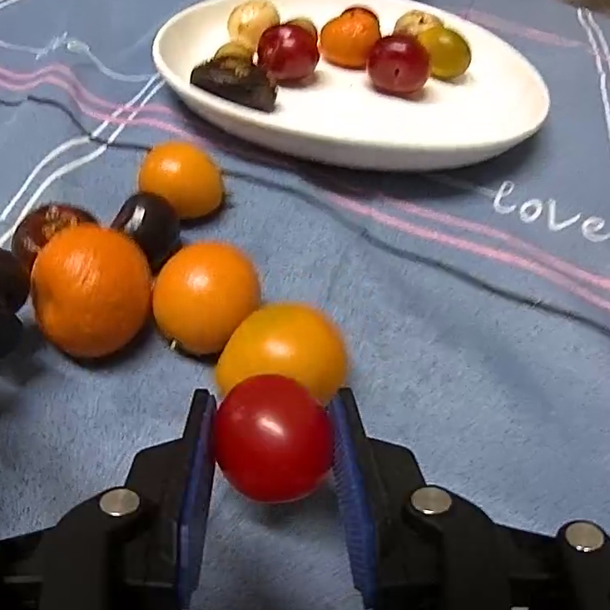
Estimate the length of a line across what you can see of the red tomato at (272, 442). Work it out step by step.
Physical size ≈ 3.0 cm
Edge pixels: (272, 374), (272, 502)
Size in pixels = 502 - 374 = 128 px
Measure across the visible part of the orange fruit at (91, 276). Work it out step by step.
Physical size ≈ 4.6 cm
Edge pixels: (91, 225), (91, 358)
Size in pixels = 358 - 225 = 133 px
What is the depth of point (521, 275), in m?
0.207
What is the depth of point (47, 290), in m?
0.161
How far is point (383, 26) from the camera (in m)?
0.370
